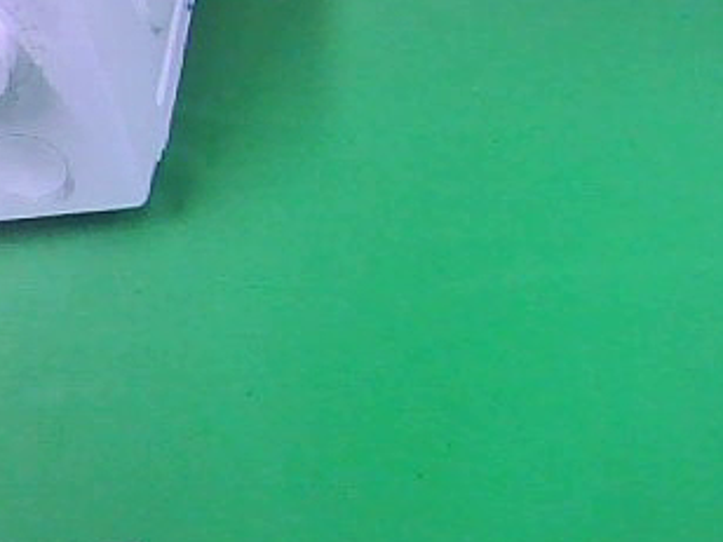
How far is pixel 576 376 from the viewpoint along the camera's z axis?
45.1cm

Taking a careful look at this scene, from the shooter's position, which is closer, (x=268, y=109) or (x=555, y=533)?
(x=555, y=533)

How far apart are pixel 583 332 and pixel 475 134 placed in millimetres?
140

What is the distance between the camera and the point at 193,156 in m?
0.58

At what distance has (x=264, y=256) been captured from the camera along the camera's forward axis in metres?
0.52

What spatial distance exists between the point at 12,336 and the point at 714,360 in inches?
11.33

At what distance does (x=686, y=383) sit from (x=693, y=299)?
46 mm

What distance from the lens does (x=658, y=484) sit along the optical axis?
1.344 ft

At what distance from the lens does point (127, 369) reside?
18.95 inches

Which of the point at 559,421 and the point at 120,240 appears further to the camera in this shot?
the point at 120,240

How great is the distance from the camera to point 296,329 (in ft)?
1.59

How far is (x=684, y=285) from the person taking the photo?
0.48 metres

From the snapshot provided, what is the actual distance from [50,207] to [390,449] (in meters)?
0.20

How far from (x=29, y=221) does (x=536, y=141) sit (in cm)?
23.9

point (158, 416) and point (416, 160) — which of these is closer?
point (158, 416)

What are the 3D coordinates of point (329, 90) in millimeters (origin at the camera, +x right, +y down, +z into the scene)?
(-16, -92, 608)

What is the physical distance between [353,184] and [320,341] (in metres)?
0.10

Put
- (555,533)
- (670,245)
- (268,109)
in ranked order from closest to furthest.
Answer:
1. (555,533)
2. (670,245)
3. (268,109)

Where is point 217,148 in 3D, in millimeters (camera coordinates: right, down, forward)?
(-70, -59, 582)

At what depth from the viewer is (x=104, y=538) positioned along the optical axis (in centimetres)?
42.3

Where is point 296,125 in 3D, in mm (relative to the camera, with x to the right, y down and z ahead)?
(-32, -72, 588)

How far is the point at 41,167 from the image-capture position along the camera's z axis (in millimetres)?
517

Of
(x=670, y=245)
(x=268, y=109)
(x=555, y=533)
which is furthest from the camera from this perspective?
(x=268, y=109)
